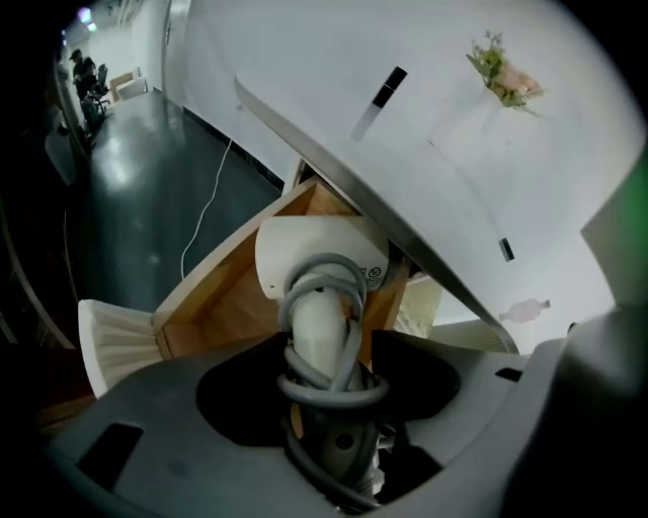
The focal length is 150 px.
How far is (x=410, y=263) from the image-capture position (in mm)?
240

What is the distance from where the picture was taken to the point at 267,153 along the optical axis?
812 mm

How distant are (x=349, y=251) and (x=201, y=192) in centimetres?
110.0

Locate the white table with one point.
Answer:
(426,192)

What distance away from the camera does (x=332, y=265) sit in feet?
0.328

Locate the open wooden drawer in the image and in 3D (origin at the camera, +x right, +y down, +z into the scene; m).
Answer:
[219, 294], at (-0.147, 0.051, 0.182)

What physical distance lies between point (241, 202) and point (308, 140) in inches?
38.71

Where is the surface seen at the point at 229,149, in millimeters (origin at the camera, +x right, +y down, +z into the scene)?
(-768, -861, 936)

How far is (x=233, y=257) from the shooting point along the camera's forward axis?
154 millimetres

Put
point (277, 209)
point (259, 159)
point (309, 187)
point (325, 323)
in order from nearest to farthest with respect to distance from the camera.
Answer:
1. point (325, 323)
2. point (277, 209)
3. point (309, 187)
4. point (259, 159)

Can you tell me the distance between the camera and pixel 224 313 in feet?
0.633

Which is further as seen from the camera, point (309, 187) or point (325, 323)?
point (309, 187)

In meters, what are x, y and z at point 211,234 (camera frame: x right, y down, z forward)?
(-0.622, -0.129, 0.705)

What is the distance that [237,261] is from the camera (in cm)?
17.1

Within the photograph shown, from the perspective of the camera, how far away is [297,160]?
18.7cm

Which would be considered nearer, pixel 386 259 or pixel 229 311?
pixel 386 259

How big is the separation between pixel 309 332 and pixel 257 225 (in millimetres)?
134

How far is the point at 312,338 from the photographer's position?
0.257ft

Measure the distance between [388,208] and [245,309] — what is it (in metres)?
0.233

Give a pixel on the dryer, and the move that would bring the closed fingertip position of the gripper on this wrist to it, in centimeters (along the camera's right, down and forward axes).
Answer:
[316, 266], offset (-1.5, -4.8, -1.1)
